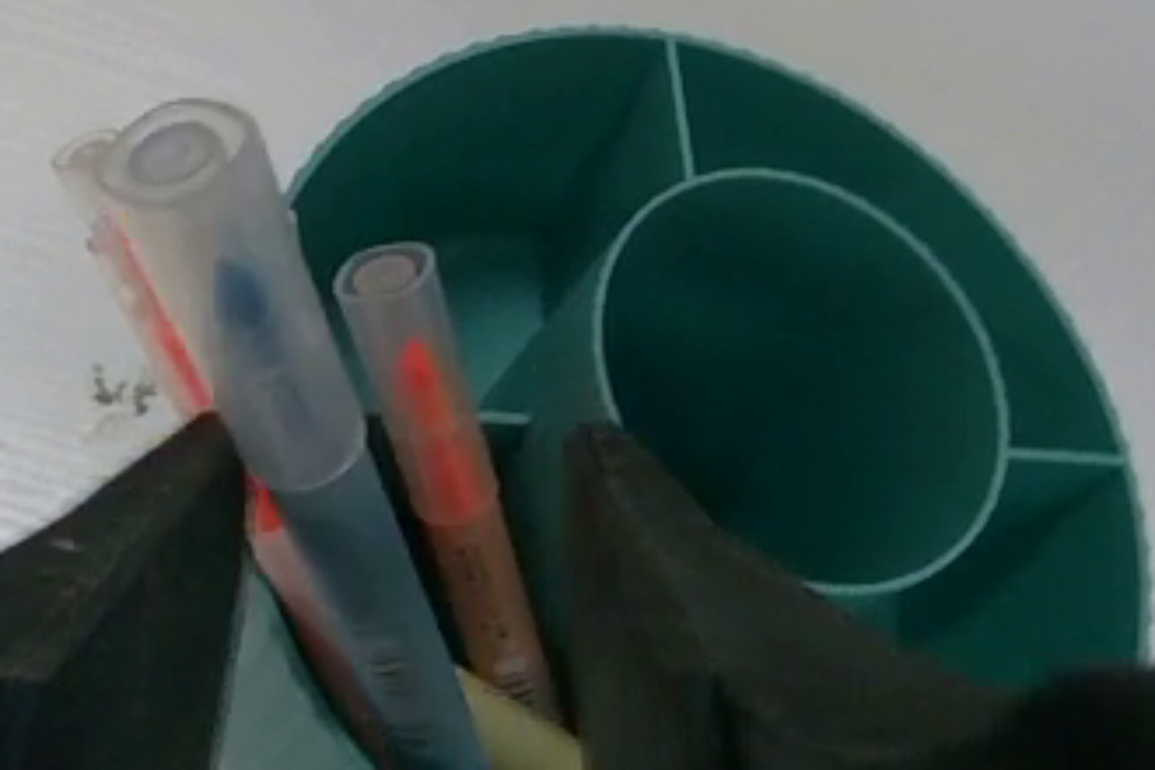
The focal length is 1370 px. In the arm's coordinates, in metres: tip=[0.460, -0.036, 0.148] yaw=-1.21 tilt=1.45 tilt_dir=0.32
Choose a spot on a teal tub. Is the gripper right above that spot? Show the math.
Teal tub: at (852, 127)
Going straight down, the gripper lands at: (381, 473)
Offset right in the picture ≈ 0.089 m
Offset up in the picture ≈ 0.089 m
Picture right, in the arm's axes = (cos(yaw), sin(yaw)) = (cos(-1.21), sin(-1.21)) = (0.353, -0.936)
Picture up, in the arm's axes = (-sin(yaw), cos(yaw)) = (0.936, 0.353)
Move = offset right × picture right + offset up × picture up = 0.089 × (0.353, -0.936) + 0.089 × (0.936, 0.353) = (0.115, -0.052) m
Target = tip + move = (0.460, -0.036) + (0.115, -0.052) = (0.575, -0.088) m
Distance to move = √(0.115² + (-0.052)²) = 0.126 m
Lined up (within 0.02 m)? 0.126 ≥ 0.02, so no
